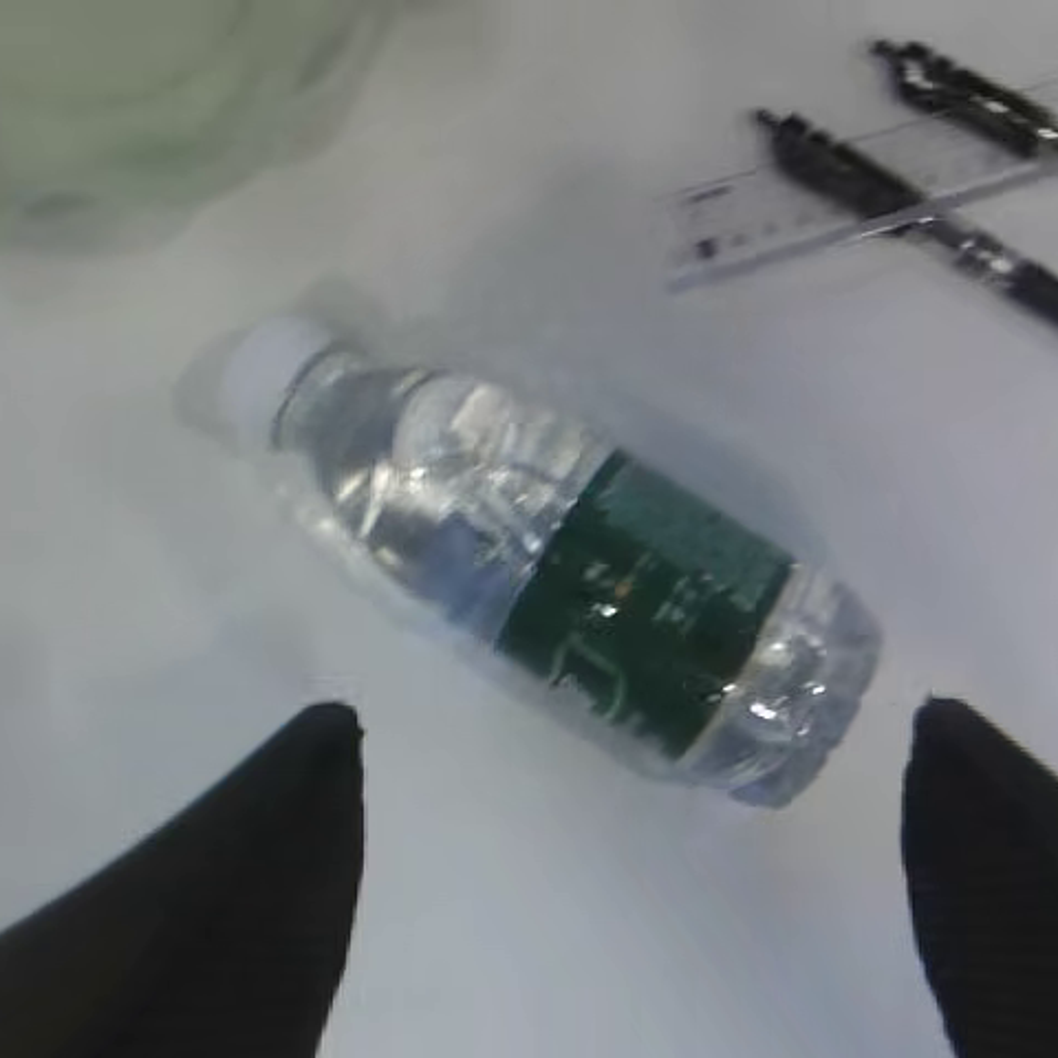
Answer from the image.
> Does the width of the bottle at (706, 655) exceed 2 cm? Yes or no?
Yes.
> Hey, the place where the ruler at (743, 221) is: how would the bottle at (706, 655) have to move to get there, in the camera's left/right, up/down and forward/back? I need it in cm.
1.7 cm to the right, 11.8 cm up and 7.2 cm forward.
